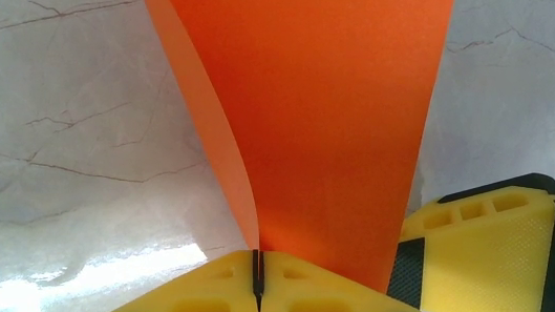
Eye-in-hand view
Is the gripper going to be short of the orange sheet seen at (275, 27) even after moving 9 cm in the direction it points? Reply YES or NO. NO
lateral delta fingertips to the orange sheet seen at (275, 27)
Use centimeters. Probably 0.4 cm to the right.
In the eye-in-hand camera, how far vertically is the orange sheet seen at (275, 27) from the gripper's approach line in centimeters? I'd say 4.7 cm up.
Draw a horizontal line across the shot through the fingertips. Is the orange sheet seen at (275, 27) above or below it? The orange sheet seen at (275, 27) appears above the fingertips in the shot.
